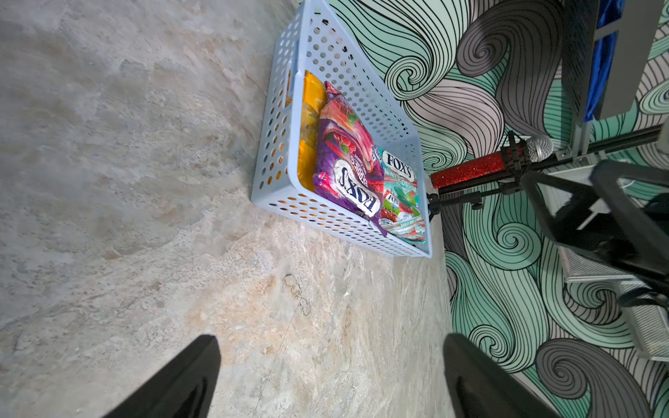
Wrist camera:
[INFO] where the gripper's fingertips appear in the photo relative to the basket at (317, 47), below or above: below
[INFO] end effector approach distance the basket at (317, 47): 14.2 inches
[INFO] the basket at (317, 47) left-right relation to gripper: left
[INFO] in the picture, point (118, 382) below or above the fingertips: below
